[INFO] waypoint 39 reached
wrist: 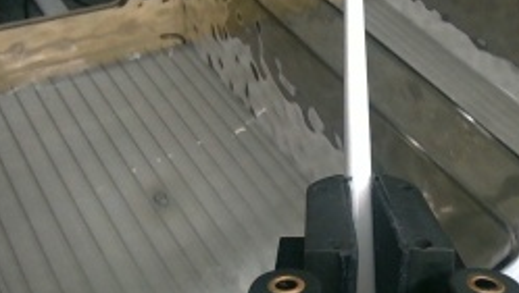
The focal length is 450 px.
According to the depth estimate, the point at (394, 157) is 18 cm from the camera.
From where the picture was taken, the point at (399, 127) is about 18 cm away.
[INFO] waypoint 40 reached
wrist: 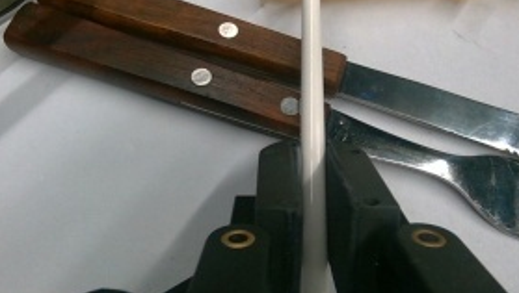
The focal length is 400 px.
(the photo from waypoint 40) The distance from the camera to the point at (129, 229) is 11 cm.
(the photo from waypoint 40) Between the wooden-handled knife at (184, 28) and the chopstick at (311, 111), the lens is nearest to the chopstick.
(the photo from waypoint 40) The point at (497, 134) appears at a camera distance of 12 cm.
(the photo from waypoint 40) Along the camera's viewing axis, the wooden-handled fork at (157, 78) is 11 cm out.
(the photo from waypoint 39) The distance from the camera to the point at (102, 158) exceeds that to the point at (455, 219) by 9 cm.
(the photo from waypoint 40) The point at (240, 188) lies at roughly 11 cm from the camera.
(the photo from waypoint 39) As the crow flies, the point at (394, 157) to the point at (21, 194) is 18 cm.
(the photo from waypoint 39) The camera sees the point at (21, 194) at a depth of 23 cm.
